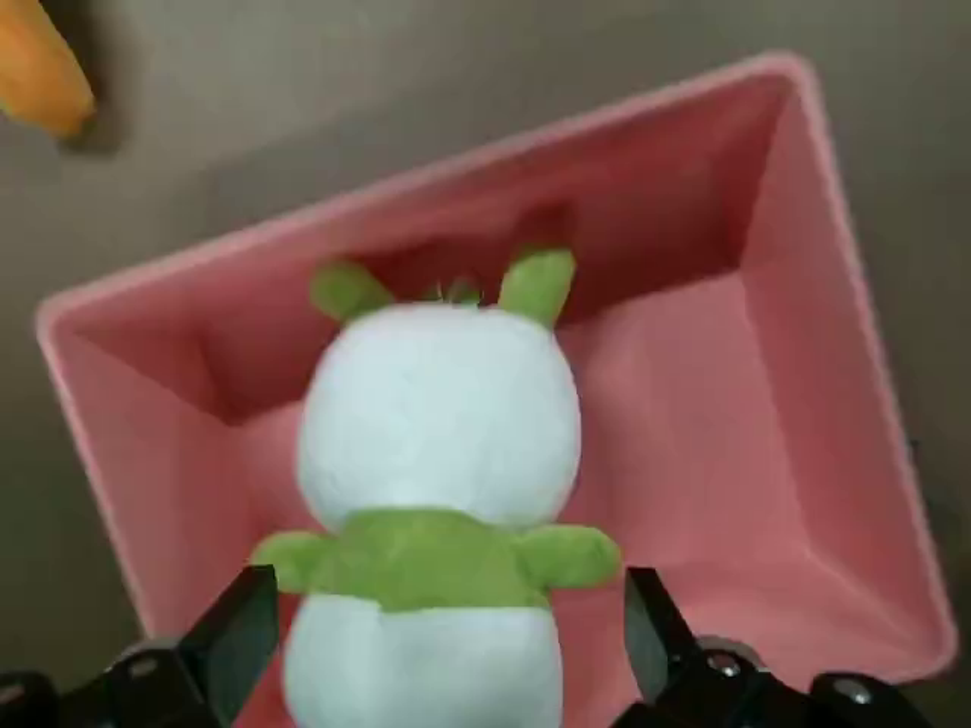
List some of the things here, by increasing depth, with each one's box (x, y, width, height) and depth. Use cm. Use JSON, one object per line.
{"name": "orange object", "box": [0, 0, 96, 138], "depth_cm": 30.5}
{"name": "pink plastic bin", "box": [39, 56, 917, 672], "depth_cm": 31.1}

